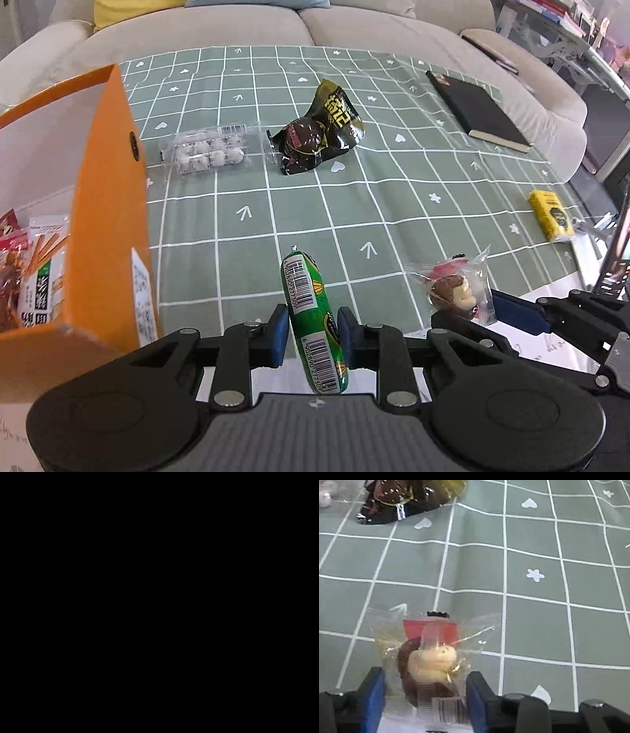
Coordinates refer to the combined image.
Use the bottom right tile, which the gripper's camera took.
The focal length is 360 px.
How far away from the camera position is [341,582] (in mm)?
255

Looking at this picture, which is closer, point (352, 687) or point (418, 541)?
point (352, 687)

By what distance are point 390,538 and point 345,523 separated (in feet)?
0.160

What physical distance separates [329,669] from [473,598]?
0.358 ft

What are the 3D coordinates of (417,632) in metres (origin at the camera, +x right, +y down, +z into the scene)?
(-0.024, 0.011, 0.154)

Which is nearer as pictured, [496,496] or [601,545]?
[601,545]

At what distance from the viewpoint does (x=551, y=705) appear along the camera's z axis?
207 millimetres

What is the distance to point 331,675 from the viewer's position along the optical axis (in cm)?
20.6

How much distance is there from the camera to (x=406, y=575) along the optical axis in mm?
264

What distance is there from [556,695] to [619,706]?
0.142 feet

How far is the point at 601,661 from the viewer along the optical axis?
23.1cm

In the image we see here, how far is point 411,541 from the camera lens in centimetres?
28.9

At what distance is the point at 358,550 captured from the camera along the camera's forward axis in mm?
278

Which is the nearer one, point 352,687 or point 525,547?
point 352,687

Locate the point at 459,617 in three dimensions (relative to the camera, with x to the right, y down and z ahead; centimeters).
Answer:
(-1.0, 0.7, 24.3)

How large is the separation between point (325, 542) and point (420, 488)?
92mm

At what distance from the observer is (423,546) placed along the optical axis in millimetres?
286

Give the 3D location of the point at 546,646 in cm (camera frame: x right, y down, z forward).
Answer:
(4.8, 2.6, 23.4)

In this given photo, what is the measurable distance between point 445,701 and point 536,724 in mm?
68

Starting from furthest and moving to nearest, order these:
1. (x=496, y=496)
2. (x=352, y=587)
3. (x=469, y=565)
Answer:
(x=496, y=496), (x=469, y=565), (x=352, y=587)

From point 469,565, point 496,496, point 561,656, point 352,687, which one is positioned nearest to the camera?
point 352,687

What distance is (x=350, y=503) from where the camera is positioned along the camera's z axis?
0.319m

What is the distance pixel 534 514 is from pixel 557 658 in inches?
6.06
